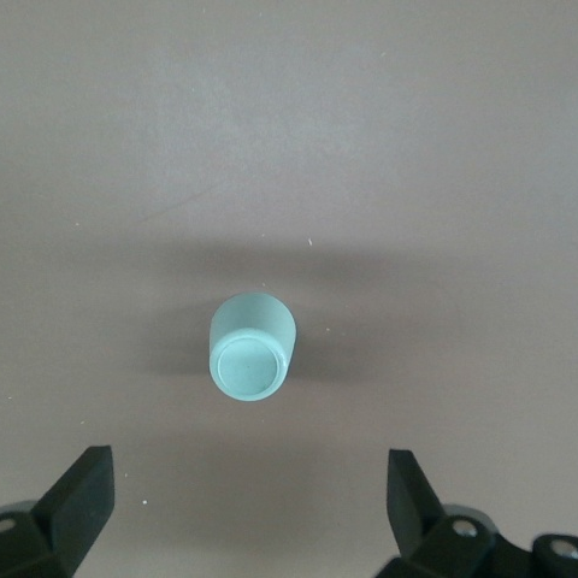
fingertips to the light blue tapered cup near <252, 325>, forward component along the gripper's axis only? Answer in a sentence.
The gripper's remaining advance to be level with the light blue tapered cup near <252, 325> is 18.3 centimetres.
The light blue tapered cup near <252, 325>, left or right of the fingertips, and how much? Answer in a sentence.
Centering the tool tip on the light blue tapered cup near <252, 325> calls for a sideways translation of 1.2 centimetres to the left.
